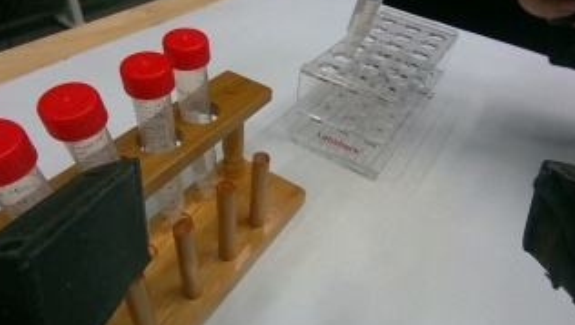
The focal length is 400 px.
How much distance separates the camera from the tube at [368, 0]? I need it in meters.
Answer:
About 0.282 meters from the camera.
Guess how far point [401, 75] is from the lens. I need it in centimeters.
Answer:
I'd estimate 30.4 centimeters.
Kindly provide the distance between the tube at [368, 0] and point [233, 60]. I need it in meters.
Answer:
Somewhere around 0.192 meters.
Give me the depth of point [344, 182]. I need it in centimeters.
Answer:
Roughly 31.0 centimeters from the viewpoint.
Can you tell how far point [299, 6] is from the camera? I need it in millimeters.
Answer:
Close to 558 millimeters.
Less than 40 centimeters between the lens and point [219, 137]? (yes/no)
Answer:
Yes
